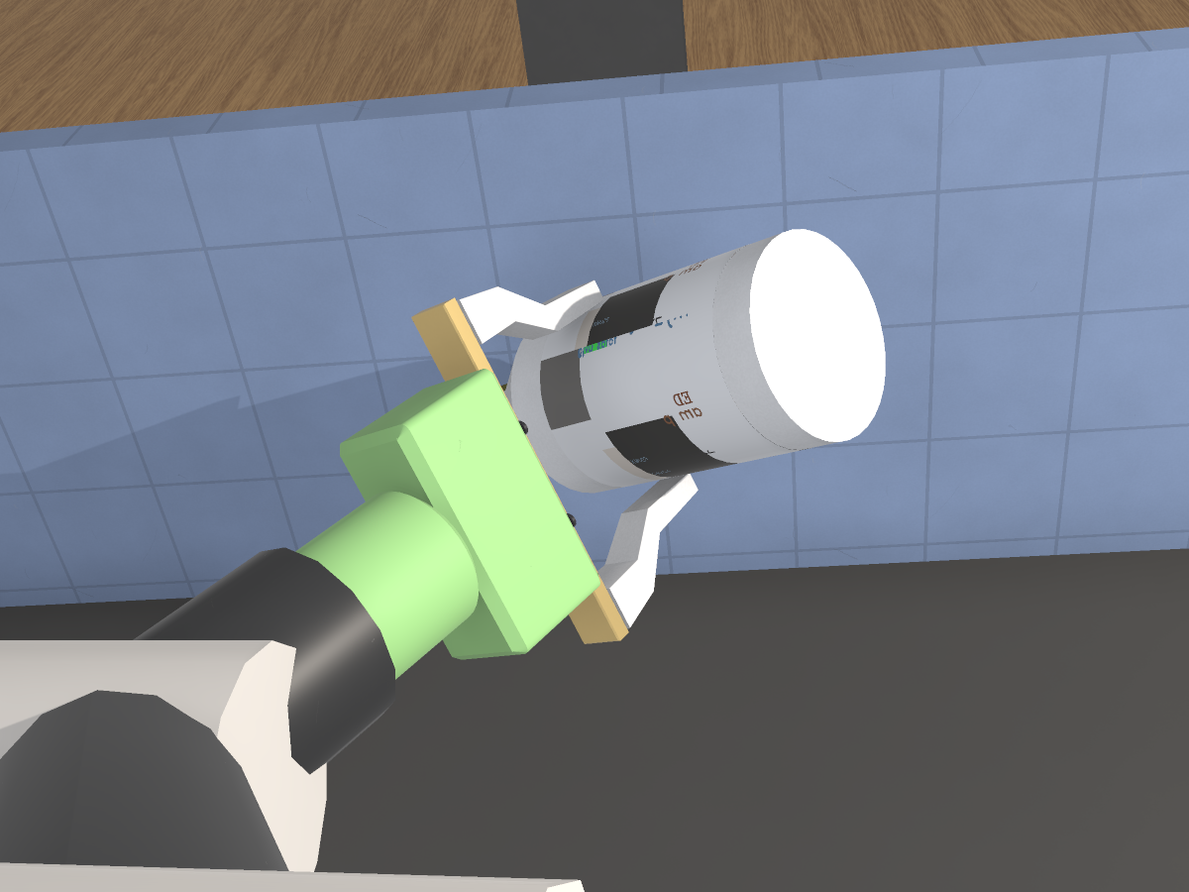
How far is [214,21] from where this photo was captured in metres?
3.829

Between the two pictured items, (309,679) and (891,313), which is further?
(891,313)

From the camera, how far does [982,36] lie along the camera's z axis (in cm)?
308.2

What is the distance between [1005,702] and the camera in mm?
540

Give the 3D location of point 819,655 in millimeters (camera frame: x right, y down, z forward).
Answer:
(94, 87, 572)

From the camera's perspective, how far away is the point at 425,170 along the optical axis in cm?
51.6

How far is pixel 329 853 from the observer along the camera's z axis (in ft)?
1.694

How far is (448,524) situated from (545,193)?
0.562 feet

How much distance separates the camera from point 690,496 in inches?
19.34

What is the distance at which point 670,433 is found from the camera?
0.449 metres

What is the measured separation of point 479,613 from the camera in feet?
1.358

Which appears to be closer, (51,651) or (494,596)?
(51,651)

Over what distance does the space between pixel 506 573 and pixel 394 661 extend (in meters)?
0.049

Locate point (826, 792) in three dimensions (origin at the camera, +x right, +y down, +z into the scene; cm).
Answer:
(8.7, 13.0, 51.4)

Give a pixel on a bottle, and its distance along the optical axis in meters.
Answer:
(705,368), 0.426 meters

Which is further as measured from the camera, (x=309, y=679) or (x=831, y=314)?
(x=831, y=314)

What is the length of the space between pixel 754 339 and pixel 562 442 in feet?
0.314

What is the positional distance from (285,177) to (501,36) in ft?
10.094
